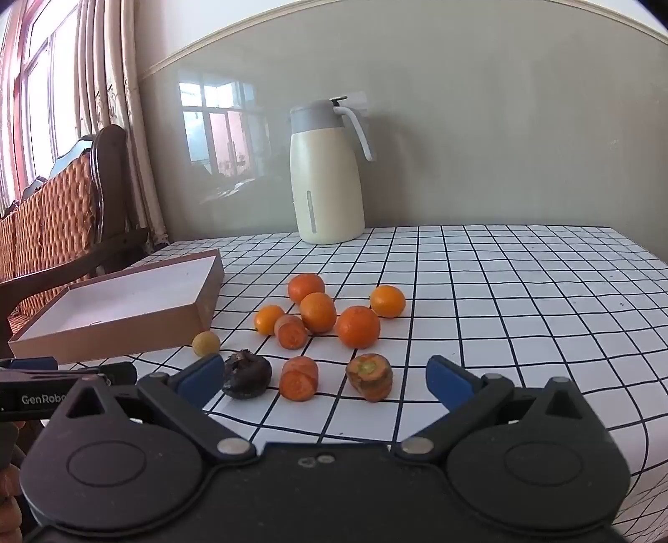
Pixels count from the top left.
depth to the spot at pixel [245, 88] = 62.5 cm.
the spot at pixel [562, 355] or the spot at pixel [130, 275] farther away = The spot at pixel [130, 275].
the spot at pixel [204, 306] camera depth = 33.3 cm.
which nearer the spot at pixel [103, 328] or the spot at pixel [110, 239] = The spot at pixel [103, 328].
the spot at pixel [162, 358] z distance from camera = 29.4 cm.
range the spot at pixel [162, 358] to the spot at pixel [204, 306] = 7.6 cm.
